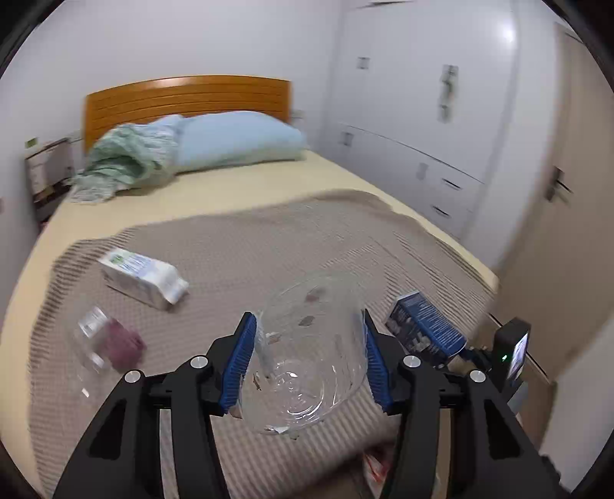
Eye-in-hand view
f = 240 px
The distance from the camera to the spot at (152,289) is 37.6 centimetres.
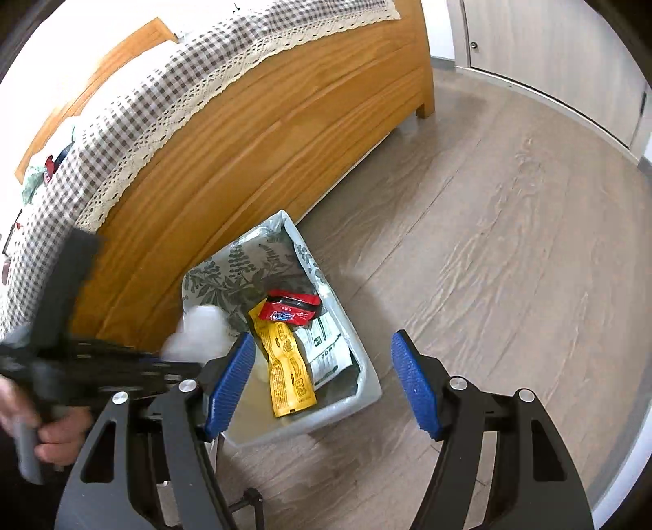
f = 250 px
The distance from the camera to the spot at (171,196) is 28.3 centimetres.
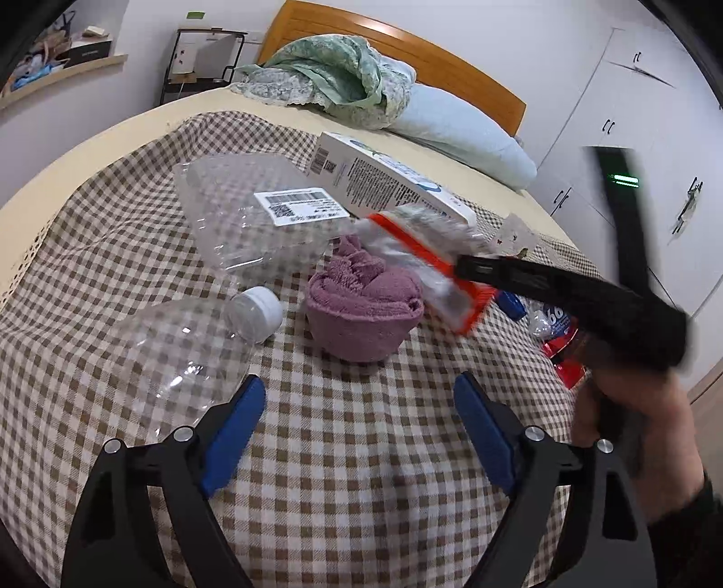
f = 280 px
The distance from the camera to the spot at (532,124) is 147.1 centimetres.
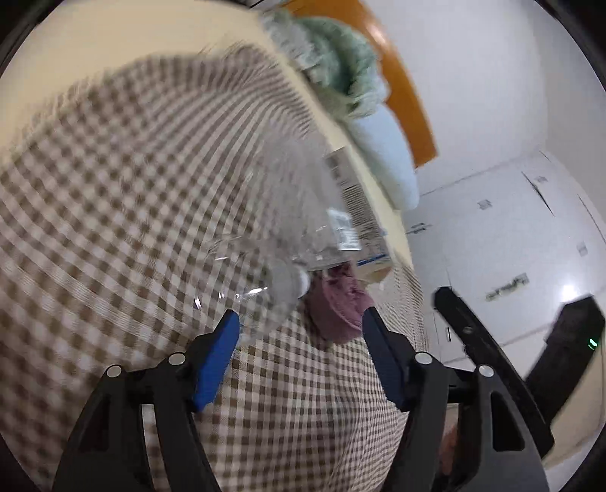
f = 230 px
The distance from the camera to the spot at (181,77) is 13.9 centimetres.
